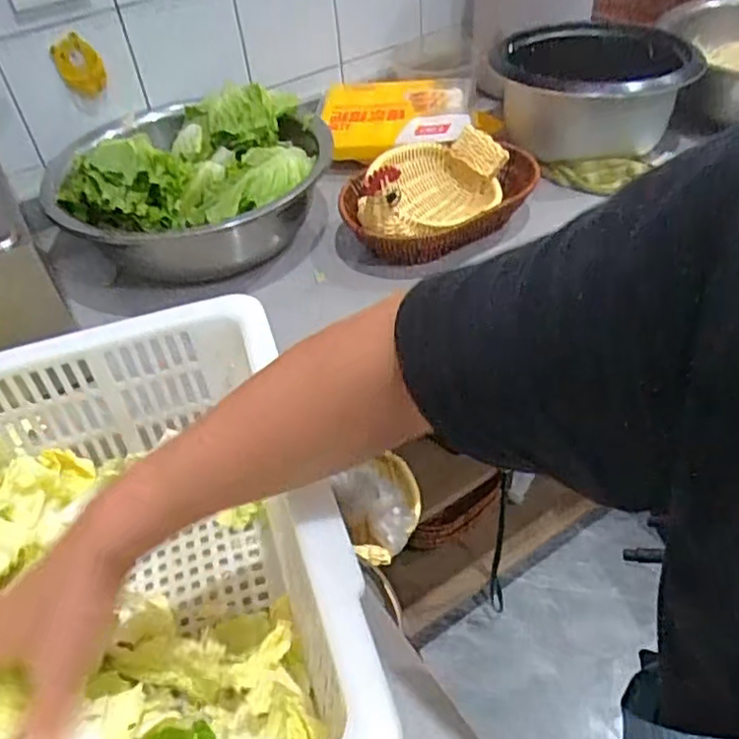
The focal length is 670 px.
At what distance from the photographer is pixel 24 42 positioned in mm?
779

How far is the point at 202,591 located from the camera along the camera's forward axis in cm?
49.1

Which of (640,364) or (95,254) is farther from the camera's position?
(95,254)

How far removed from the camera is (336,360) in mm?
321

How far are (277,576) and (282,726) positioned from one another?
11.7 cm

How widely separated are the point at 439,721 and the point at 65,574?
0.244m

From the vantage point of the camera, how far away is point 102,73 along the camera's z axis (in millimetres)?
833

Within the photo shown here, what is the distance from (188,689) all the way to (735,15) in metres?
1.120

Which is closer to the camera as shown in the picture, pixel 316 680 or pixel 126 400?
pixel 316 680

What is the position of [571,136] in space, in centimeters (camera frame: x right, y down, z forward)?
(24.7, -28.4, 81.5)

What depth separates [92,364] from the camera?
0.510 metres

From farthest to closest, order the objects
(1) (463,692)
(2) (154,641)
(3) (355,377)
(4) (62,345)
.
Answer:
(1) (463,692)
(4) (62,345)
(2) (154,641)
(3) (355,377)

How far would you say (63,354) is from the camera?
1.653 ft

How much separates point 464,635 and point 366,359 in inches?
40.65

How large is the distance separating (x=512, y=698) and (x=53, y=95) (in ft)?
3.755

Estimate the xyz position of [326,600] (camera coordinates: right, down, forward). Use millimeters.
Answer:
(-22, 118, 341)

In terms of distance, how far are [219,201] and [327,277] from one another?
157mm

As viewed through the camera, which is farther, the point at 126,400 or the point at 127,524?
the point at 126,400

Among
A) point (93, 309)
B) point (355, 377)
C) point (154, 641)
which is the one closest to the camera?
point (355, 377)

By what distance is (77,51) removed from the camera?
80.6cm

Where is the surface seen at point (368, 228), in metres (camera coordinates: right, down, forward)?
(-0.002, -0.150, 0.711)

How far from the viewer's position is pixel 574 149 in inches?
33.00

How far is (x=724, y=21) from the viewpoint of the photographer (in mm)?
970
